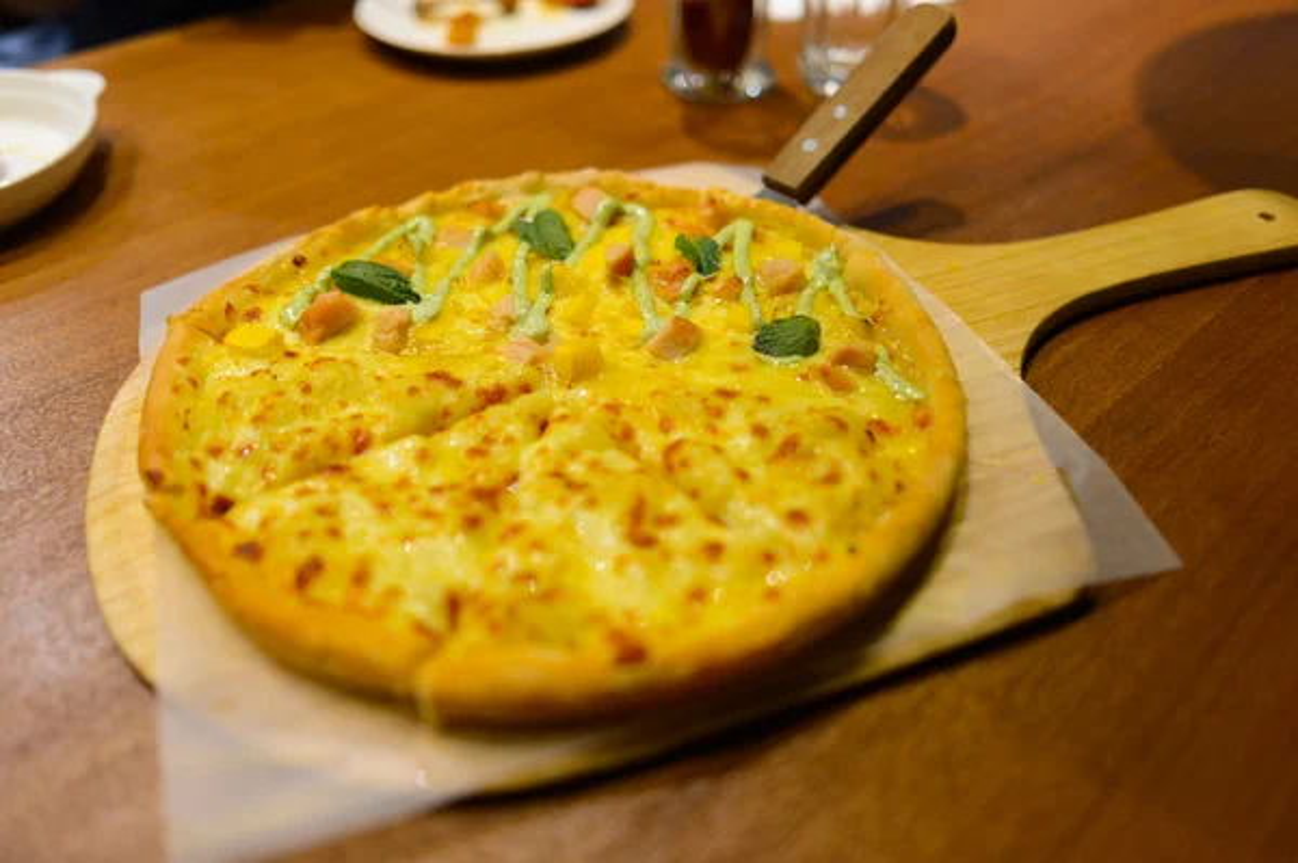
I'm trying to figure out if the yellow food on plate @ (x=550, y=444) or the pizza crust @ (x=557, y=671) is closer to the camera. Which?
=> The pizza crust is in front.
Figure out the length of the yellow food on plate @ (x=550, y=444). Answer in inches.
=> Estimated 12.0in.
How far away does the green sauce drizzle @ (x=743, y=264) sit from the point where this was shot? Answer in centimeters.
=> 64.4cm.
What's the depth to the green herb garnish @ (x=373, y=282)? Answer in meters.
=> Depth: 0.627m.
